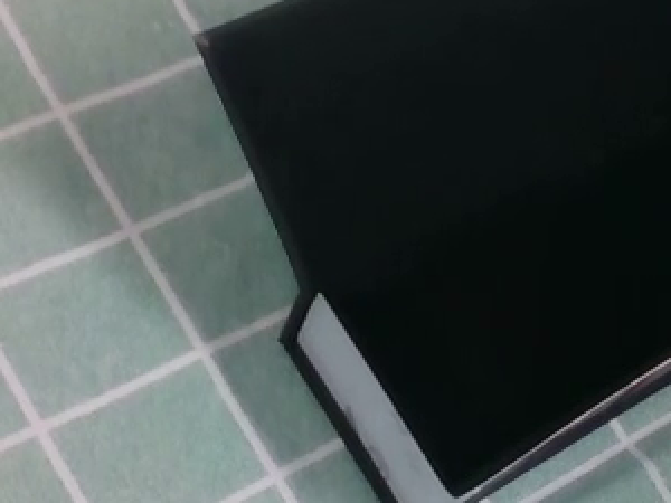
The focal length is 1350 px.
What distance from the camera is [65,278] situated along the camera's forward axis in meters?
0.365

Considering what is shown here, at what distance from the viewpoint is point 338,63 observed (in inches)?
12.86

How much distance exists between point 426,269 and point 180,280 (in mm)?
71

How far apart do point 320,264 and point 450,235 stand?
38mm

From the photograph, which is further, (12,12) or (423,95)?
(12,12)

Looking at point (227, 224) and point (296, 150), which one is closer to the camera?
point (296, 150)

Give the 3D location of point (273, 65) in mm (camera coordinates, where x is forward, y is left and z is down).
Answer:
(319, 14, -43)

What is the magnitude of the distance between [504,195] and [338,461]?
8.3cm

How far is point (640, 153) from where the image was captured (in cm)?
37.4

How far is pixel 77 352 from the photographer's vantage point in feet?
1.171

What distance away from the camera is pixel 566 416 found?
33.5 cm

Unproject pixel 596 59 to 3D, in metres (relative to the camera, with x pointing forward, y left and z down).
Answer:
(0.365, -0.070, -0.051)

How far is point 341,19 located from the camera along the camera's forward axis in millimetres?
325

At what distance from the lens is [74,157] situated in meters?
0.380

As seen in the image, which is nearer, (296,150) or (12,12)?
(296,150)

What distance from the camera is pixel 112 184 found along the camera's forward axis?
37.9cm

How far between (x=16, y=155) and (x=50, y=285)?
39mm

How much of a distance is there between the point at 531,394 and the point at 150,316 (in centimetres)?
10.5

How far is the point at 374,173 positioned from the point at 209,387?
2.94 inches

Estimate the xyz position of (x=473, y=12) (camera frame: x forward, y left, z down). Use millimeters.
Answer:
(344, -35, -60)

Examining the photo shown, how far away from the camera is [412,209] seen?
0.342 meters
